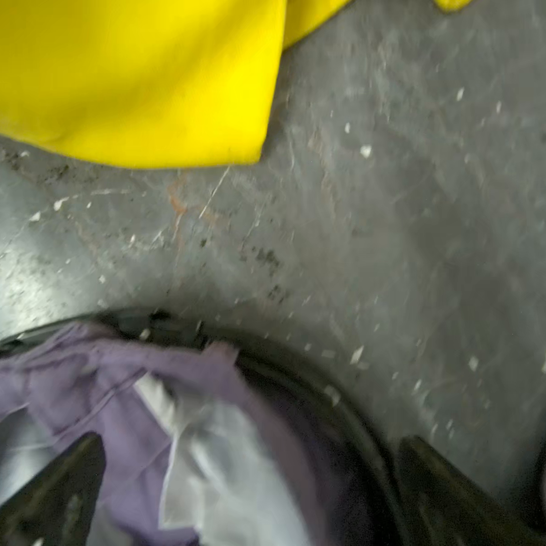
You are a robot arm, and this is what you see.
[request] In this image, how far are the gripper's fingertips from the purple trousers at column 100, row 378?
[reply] 0.070 m.
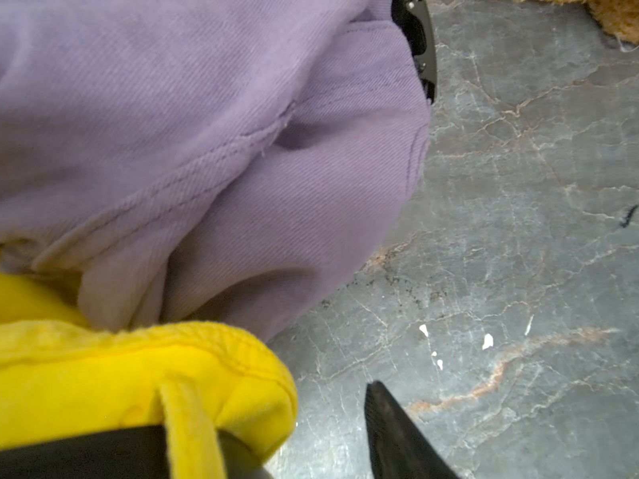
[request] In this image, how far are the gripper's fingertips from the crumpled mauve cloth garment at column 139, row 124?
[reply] 0.103 m.
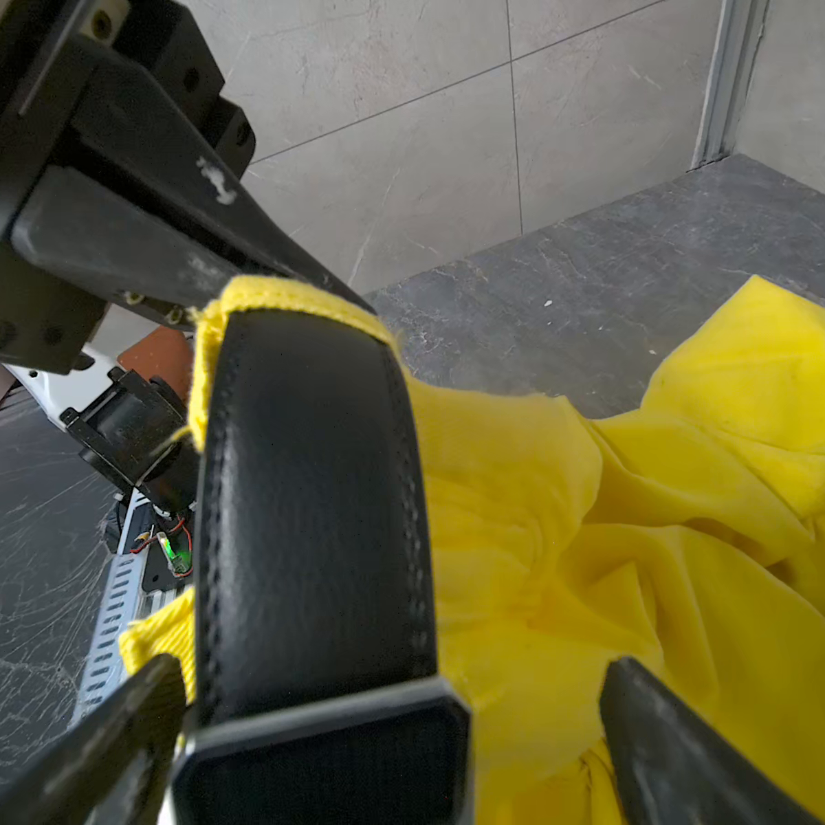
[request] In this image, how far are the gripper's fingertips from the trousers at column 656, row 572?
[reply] 0.217 m.
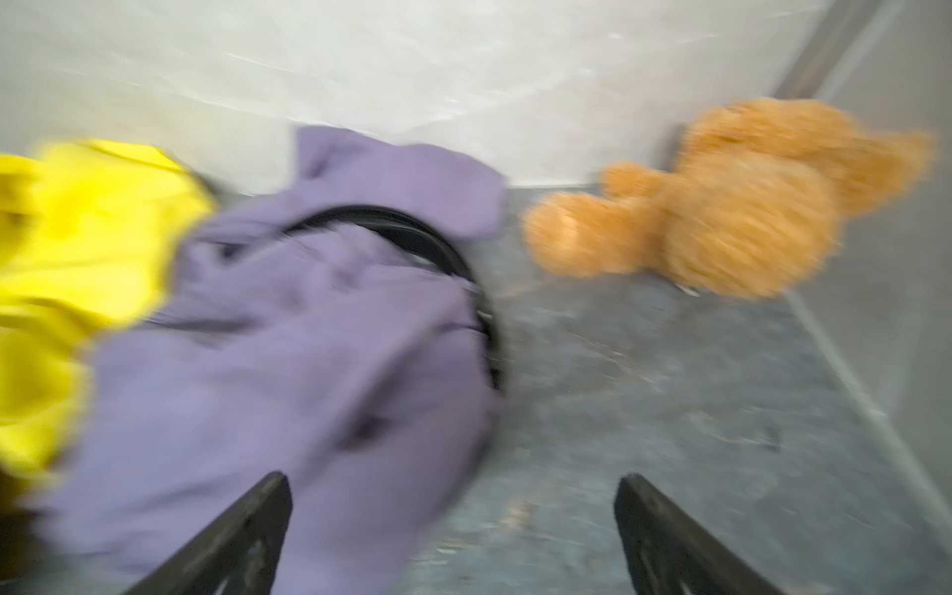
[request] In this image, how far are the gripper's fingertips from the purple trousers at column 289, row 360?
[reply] 0.135 m.
